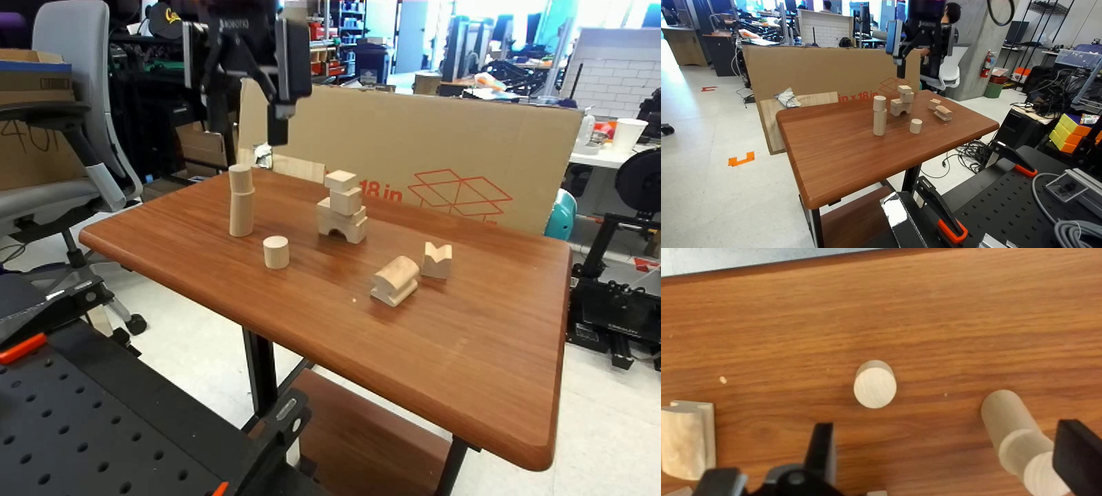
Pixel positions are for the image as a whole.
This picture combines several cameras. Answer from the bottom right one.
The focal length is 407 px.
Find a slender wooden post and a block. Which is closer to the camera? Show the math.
Slender wooden post: at (1022, 445), depth ≈ 24.0 cm
Block: at (876, 386), depth ≈ 27.5 cm
Comparison: 24.0 < 27.5
Closer to the camera: slender wooden post
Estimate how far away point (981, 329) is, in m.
0.298
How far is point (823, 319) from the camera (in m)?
0.298
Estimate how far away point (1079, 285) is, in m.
0.289
